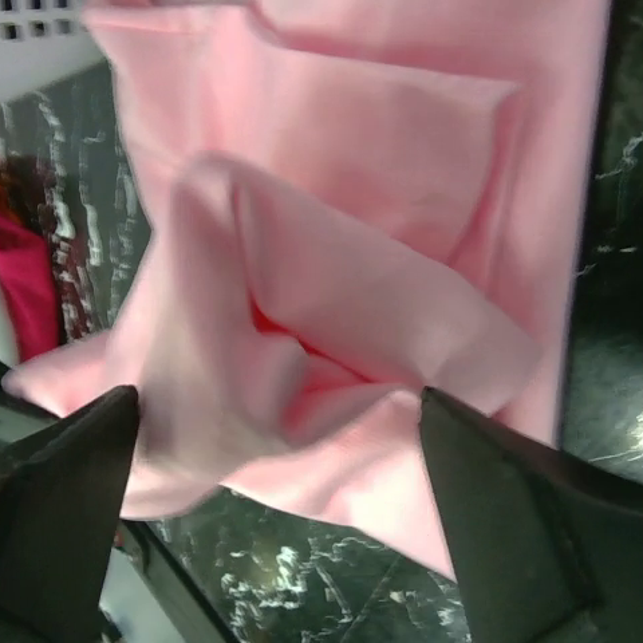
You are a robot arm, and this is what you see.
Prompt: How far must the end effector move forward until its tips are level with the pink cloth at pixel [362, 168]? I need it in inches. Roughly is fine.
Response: 3

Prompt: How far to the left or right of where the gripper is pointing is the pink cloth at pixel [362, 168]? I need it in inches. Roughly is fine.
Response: right 1

